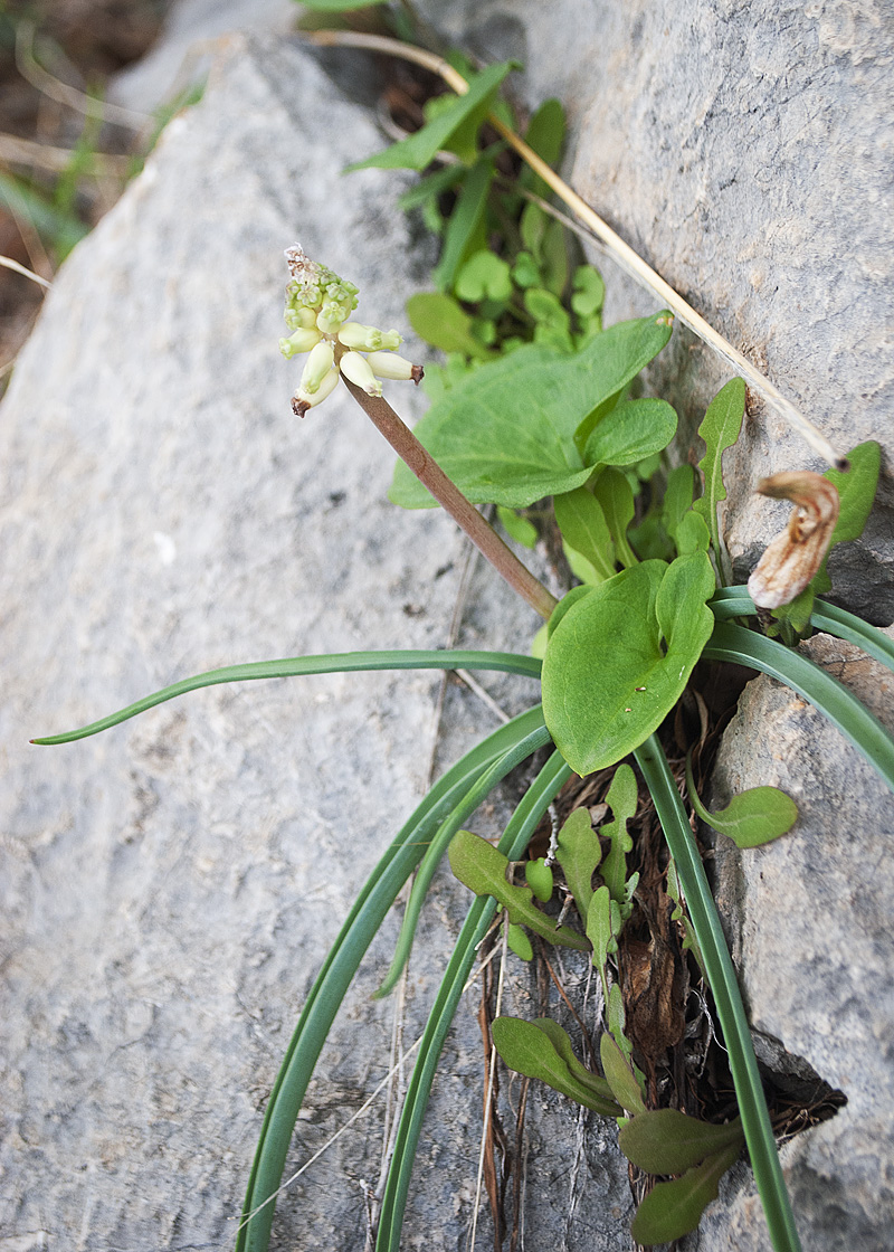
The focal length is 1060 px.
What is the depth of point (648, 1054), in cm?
16.9
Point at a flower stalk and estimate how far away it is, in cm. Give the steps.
Position in the image: (455, 500)
Opposite edges: (342, 375), (550, 615)
Span in pixels = sqrt((550 - 342)**2 + (615 - 375)**2) = 318 px
True span ~ 5.2 cm
Distance = focal length * true span / span in pixels = 1060 * 5.2 / 318 = 17.3 cm
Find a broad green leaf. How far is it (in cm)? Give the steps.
Position in the image: (528, 417)
Opposite edges: (395, 502), (665, 324)
Span in pixels = sqrt((665 - 395)**2 + (502 - 324)**2) = 323 px
True span ~ 6.0 cm
Distance = focal length * true span / span in pixels = 1060 * 6.0 / 323 = 19.7 cm
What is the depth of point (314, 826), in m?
0.205
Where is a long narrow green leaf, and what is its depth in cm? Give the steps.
Position in the image: (317, 669)
Opposite edges: (31, 740), (539, 661)
Span in pixels = sqrt((539 - 31)**2 + (740 - 661)**2) = 514 px
True span ~ 9.1 cm
Distance = focal length * true span / span in pixels = 1060 * 9.1 / 514 = 18.8 cm
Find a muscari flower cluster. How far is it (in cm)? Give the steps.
Position in the image: (334, 335)
Opposite edges: (286, 249), (373, 395)
Span in pixels = sqrt((373 - 286)**2 + (395 - 249)**2) = 170 px
True span ~ 2.4 cm
Distance = focal length * true span / span in pixels = 1060 * 2.4 / 170 = 15.0 cm
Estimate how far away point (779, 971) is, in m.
0.156
